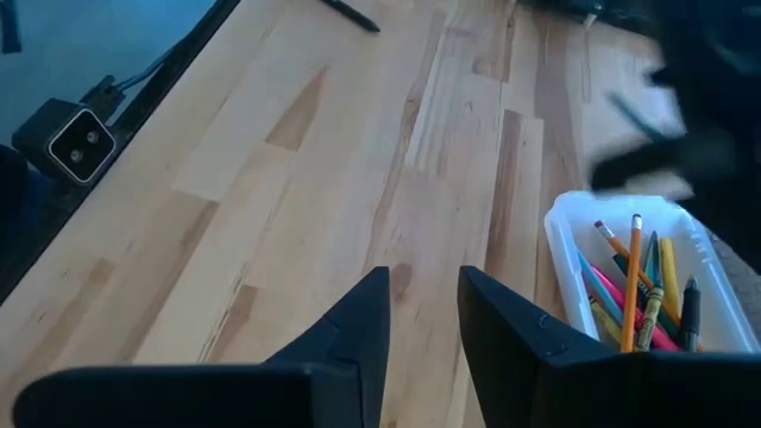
Where would you grab the orange pencil at (635,247), its left or right side, to pull it out toward the nearest side edge of the image?
Answer:
right
Is 'go left' good advice for getting the gripper to the black pen at (691,302), judging by the camera view?
Answer:
no
If an object sitting exactly at the photo's centre swapped places with the orange pencil at (635,247), which way would that object move, right or left?
Answer:
right
